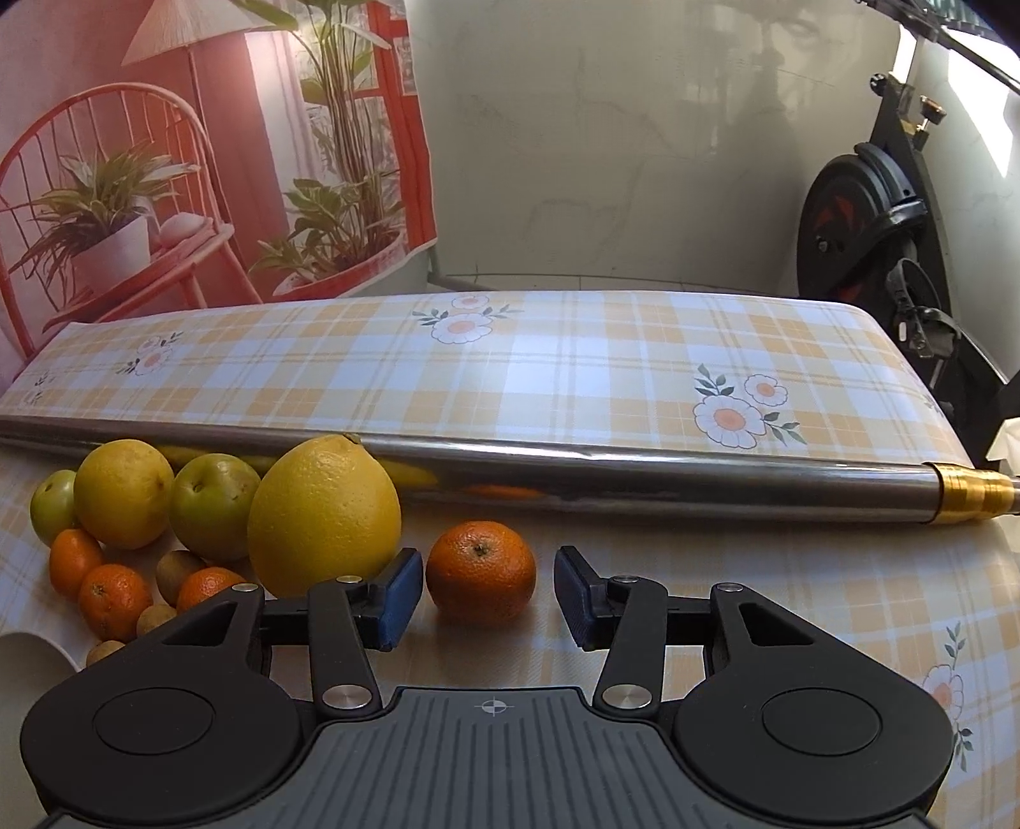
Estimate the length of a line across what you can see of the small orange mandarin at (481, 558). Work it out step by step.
Actual size ~ 3.6 cm
Opposite edges: (476, 624), (485, 520)
Size in the image = sqrt((485 - 476)**2 + (624 - 520)**2) = 104 px
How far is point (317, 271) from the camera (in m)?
0.879
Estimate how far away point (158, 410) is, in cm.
27.8
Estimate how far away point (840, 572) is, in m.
0.157
